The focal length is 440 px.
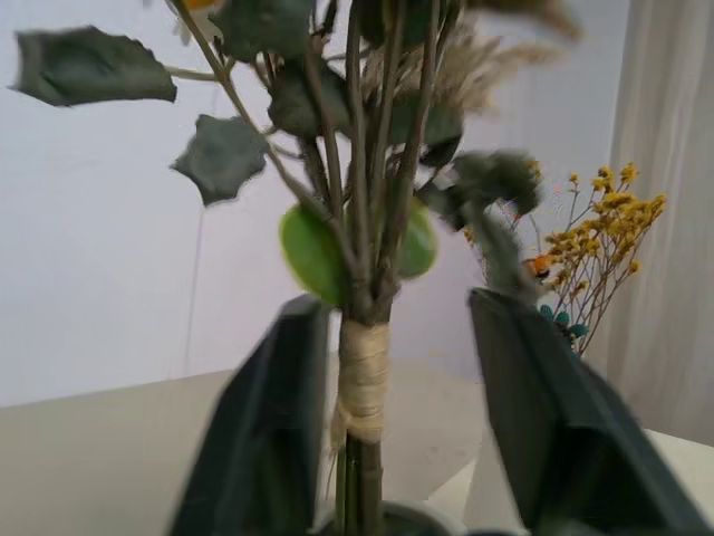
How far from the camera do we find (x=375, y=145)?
0.356 ft

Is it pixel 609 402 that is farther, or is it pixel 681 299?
pixel 681 299

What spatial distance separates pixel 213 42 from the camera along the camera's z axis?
0.350 ft

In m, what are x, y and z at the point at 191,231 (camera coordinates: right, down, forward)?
(-0.237, -0.058, 0.631)

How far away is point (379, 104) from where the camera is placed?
0.11 metres

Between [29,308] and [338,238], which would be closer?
[338,238]

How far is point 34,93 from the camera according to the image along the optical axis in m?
0.10

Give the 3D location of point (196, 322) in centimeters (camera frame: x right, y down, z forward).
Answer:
(-23.8, 7.5, 65.7)

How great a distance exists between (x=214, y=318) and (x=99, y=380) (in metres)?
0.18

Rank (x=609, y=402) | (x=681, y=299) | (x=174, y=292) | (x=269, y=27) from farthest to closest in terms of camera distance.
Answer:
1. (x=681, y=299)
2. (x=174, y=292)
3. (x=269, y=27)
4. (x=609, y=402)

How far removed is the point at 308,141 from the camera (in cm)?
11.2

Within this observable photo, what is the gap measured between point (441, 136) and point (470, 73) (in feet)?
0.06

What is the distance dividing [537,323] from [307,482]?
50 mm

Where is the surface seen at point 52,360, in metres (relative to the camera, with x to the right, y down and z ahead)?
(-0.354, 0.103, 0.508)

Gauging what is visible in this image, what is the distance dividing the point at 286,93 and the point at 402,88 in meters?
0.03

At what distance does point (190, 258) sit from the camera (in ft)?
2.08

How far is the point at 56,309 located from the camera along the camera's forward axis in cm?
50.5

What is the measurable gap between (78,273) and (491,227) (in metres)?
0.53

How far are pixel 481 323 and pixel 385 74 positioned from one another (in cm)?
6.6

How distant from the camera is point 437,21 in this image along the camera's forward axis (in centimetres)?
10.3

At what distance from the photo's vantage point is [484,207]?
0.14m

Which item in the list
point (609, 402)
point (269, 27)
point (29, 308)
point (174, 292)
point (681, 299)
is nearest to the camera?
point (609, 402)

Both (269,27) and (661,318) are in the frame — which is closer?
(269,27)
